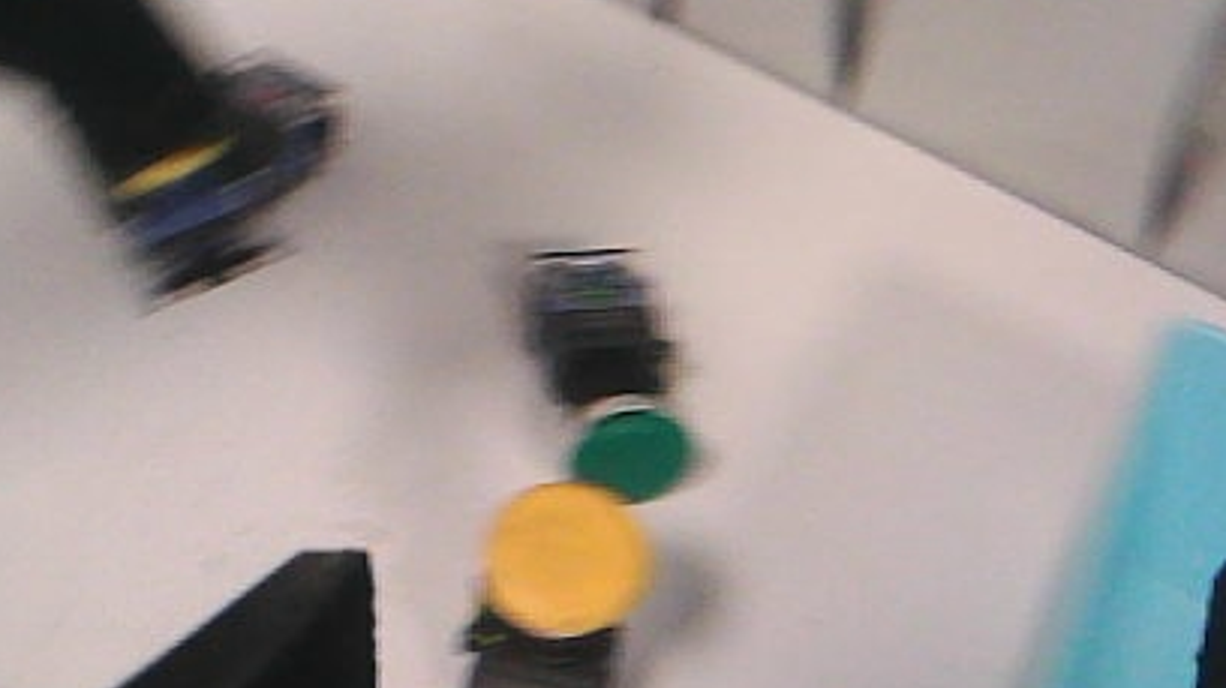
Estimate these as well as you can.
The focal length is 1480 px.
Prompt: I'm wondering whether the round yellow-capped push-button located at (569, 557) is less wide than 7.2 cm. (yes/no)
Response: Yes.

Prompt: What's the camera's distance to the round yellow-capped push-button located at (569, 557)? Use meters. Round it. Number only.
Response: 0.34

